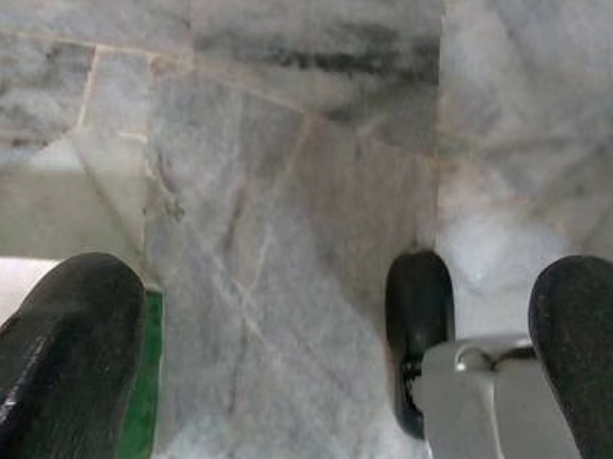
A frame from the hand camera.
Seen from the camera, the surface at (474,92) lies at a depth of 26 inches.
Of the surface at (272,351) and the surface at (576,306), the one in front from the camera's view is the surface at (576,306).
The image puts the surface at (431,169) at a depth of 26 inches.
In the real scene, the surface at (431,169) and the surface at (474,92) are separated by 4 inches, point to point.
In this image, the depth of the surface at (173,187) is roughly 27 inches.
Of the two, the surface at (52,438) and the surface at (230,423), the farther is the surface at (230,423).
